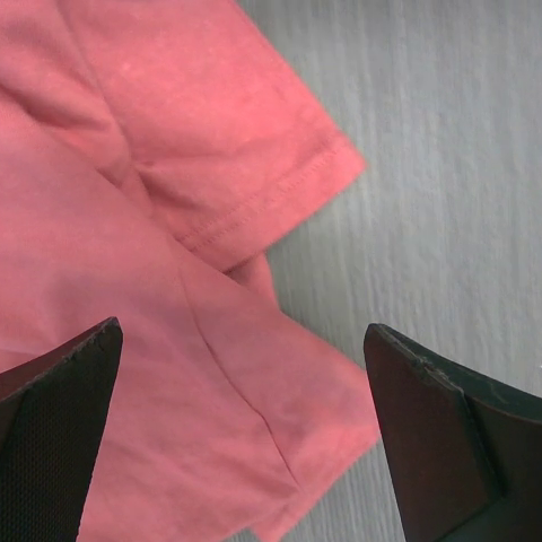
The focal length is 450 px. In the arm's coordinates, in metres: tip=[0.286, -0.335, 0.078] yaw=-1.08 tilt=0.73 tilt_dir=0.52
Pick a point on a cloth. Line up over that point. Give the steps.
Cloth: at (106, 157)
Going straight down, the gripper lands at: (250, 304)
Error right in the picture ≈ -0.053 m
Error up in the picture ≈ 0.059 m
Picture right, in the arm's axes = (cos(yaw), sin(yaw)) = (cos(-1.08), sin(-1.08)) = (0.471, -0.882)
Picture up, in the arm's axes = (-sin(yaw), cos(yaw)) = (0.882, 0.471)
Move = error right × picture right + error up × picture up = -0.053 × (0.471, -0.882) + 0.059 × (0.882, 0.471) = (0.027, 0.075) m
New position = tip + move = (0.286, -0.335) + (0.027, 0.075) = (0.313, -0.260) m
Length of the move = √(0.027² + 0.075²) = 0.080 m
Lined up before the move (within 0.02 m)? 0.080 ≥ 0.02, so no
